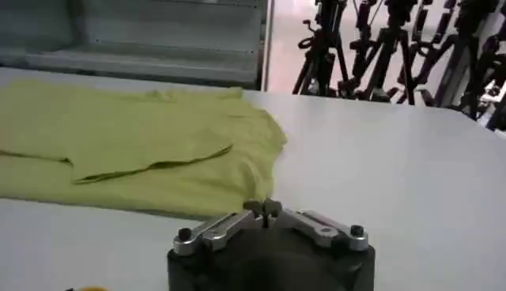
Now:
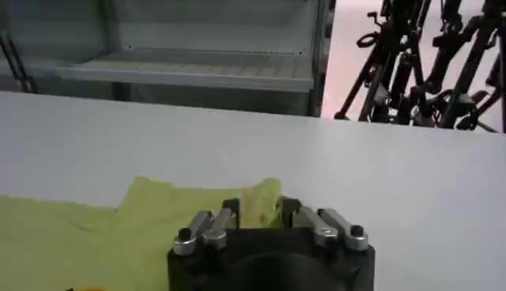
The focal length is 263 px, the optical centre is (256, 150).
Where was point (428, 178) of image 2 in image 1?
[293, 116]
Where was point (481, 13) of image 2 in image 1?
[387, 26]
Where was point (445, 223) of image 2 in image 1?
[288, 132]
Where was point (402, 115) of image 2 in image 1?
hidden
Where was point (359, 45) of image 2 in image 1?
[299, 46]
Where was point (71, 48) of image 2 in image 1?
[39, 38]
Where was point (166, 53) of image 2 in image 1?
[131, 47]
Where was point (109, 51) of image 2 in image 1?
[77, 44]
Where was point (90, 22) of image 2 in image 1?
[58, 15]
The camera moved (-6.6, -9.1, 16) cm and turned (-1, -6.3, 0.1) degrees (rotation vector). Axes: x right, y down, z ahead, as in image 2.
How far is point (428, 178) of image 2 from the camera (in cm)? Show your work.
In image 1: (293, 116)
Lens distortion: small
Corrected for the turn = (293, 116) rotated by (1, 6.3, -0.1) degrees = (323, 110)
Shift in x = 323 - 428 = -105 px
Pixels from centre = 323 - 256 = 67 px
Depth = (focal length * move right - pixels from centre * move ahead) / shift = (263 * (-6.6) - 67 * 16) / (-105) = (-1735.8 - 1072) / (-105) = -2807.8 / (-105) = 26.7 cm
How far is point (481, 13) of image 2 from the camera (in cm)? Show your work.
In image 1: (387, 26)
Lens distortion: small
Corrected for the turn = (387, 26) rotated by (1, 6.3, -0.1) degrees = (426, 12)
Shift in x = 426 - 481 = -55 px
Pixels from centre = 426 - 256 = 170 px
Depth = (focal length * move right - pixels from centre * move ahead) / shift = (263 * (-6.6) - 170 * 16) / (-55) = (-1735.8 - 2720) / (-55) = -4455.8 / (-55) = 81.0 cm
